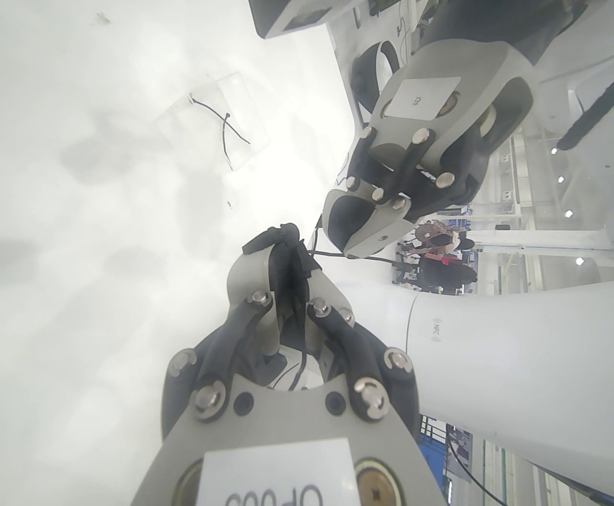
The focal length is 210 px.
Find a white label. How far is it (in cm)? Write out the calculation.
Location: (312, 473)
Edge pixels: (202, 472), (354, 472)
Apparent size = 354 - 202 = 152 px
True size ≈ 3.5 cm
Distance = focal length · true size / apparent size = 210 · 3.5 / 152 = 4.8 cm
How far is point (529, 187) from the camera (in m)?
4.204
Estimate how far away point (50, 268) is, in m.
0.187
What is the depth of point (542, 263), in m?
4.060
